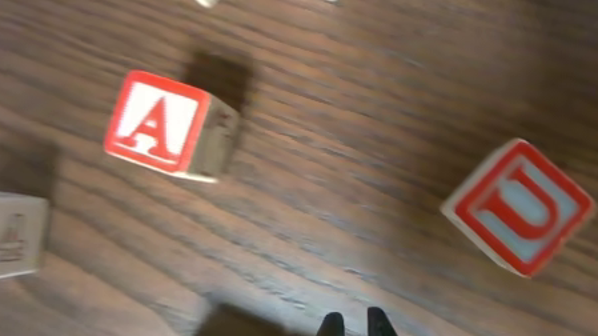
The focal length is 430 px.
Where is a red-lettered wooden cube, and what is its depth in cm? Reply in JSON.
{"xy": [517, 207], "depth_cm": 12.5}
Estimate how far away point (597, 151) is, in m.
0.152
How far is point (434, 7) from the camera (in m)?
0.162
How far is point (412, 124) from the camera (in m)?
0.160
